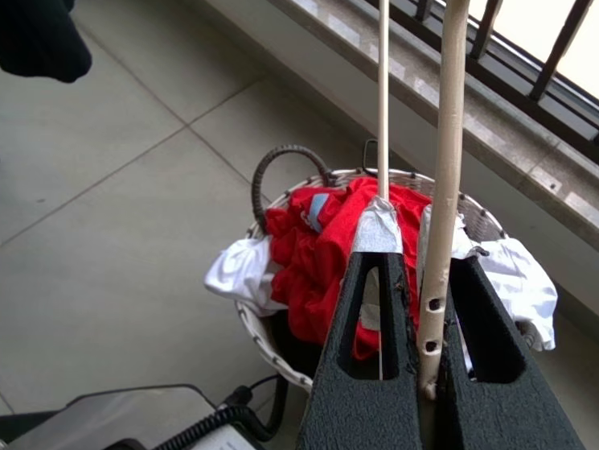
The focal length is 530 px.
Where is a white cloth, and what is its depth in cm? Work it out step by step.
Position in the image: (238, 279)
Edges: (204, 284), (273, 274)
Size in pixels = sqrt((273 - 204)^2 + (284 - 274)^2) = 70 px
Actual size ≈ 8.6 cm
Depth = focal length * actual size / size in pixels = 530 * 8.6 / 70 = 65.1 cm
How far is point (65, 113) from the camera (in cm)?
118.4
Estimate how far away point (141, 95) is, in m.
1.222
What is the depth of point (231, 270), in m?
0.663
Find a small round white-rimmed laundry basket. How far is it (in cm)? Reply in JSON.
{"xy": [485, 229], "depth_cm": 73.9}
